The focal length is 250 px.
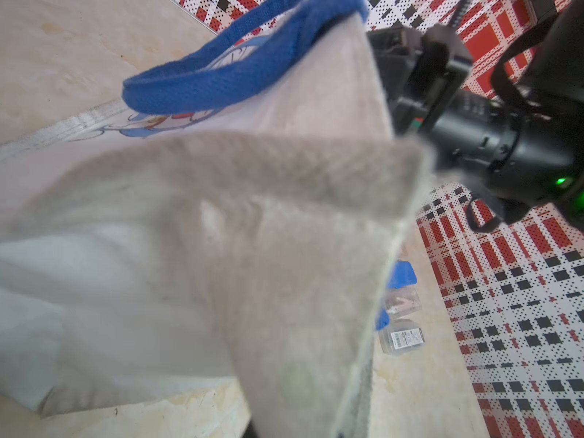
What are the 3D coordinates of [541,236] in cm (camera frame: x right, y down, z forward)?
(59.3, 3.9, 59.2)

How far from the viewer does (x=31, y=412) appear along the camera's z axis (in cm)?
16.7

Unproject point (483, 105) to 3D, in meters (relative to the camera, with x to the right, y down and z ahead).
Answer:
(0.121, -0.067, 0.157)

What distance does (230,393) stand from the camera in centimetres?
25.3

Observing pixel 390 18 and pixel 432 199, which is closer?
pixel 390 18

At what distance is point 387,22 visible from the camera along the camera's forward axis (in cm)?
56.6

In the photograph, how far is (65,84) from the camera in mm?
276

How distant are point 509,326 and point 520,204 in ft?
1.981

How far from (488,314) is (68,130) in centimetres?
87.9

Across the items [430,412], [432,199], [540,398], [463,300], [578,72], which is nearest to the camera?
[578,72]

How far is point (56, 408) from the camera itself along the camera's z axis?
171mm

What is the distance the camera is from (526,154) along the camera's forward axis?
6.09 inches

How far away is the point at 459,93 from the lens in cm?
15.6

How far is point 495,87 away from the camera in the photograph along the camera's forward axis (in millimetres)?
179

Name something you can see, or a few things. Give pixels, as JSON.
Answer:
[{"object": "soft bag", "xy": [276, 227]}]

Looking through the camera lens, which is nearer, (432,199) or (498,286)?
(498,286)

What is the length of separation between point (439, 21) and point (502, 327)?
69.7 cm

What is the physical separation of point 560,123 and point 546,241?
0.613 m
